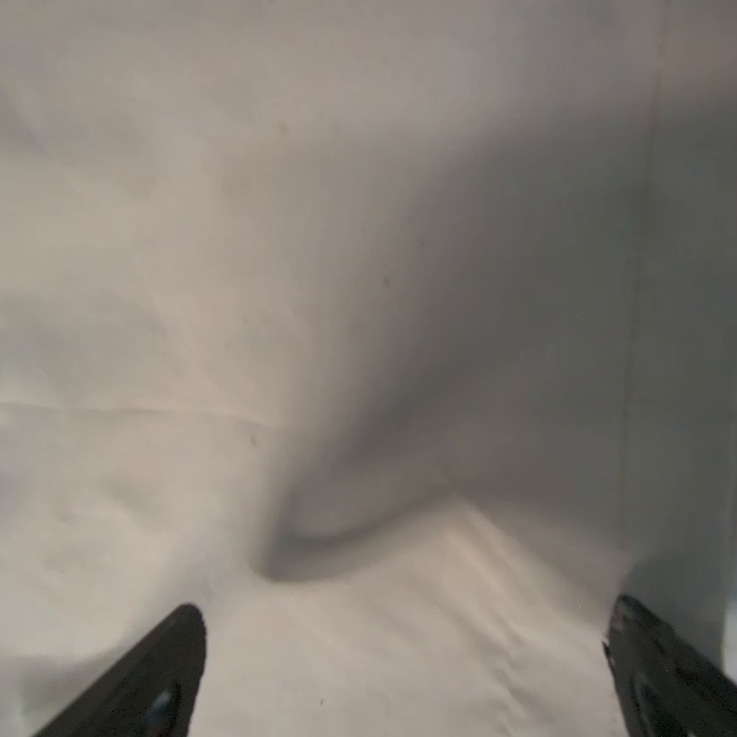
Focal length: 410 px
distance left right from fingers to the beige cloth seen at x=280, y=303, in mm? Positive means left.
30

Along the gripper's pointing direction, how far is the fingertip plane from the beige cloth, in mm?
46

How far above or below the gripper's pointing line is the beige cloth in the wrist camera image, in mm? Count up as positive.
56

